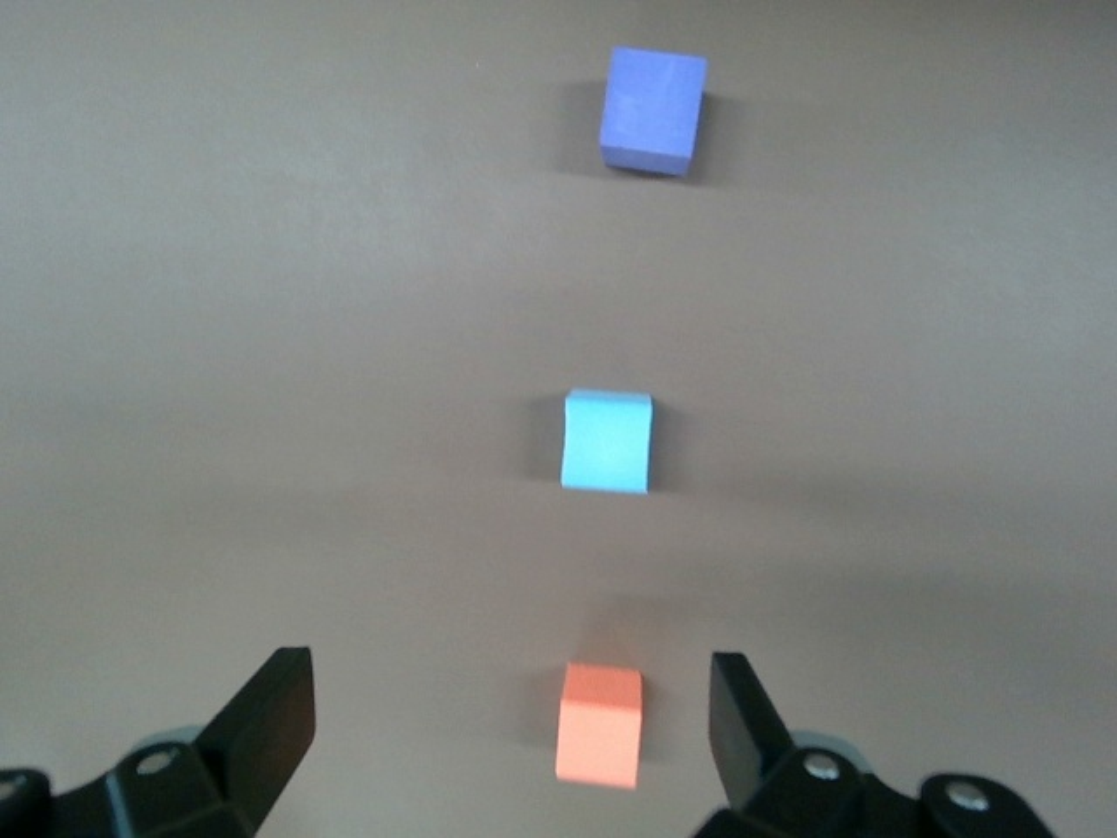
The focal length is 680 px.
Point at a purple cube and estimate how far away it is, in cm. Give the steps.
Location: (655, 110)
Edge pixels: (605, 105), (698, 118)
Apparent size = √((698 − 605)² + (118 − 105)²) = 94 px
Physical size ≈ 6.0 cm
Depth = focal length × physical size / apparent size = 680 × 6.0 / 94 = 43.4 cm
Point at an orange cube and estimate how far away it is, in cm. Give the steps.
Location: (601, 725)
Edge pixels: (557, 721), (641, 729)
Apparent size = √((641 − 557)² + (729 − 721)²) = 84 px
Physical size ≈ 6.2 cm
Depth = focal length × physical size / apparent size = 680 × 6.2 / 84 = 50.2 cm
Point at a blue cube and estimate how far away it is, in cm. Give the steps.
Location: (608, 440)
Edge pixels: (564, 439), (651, 444)
Apparent size = √((651 − 564)² + (444 − 439)²) = 87 px
Physical size ≈ 5.9 cm
Depth = focal length × physical size / apparent size = 680 × 5.9 / 87 = 46.1 cm
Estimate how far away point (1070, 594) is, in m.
0.512
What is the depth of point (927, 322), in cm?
48.8
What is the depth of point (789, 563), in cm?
52.7
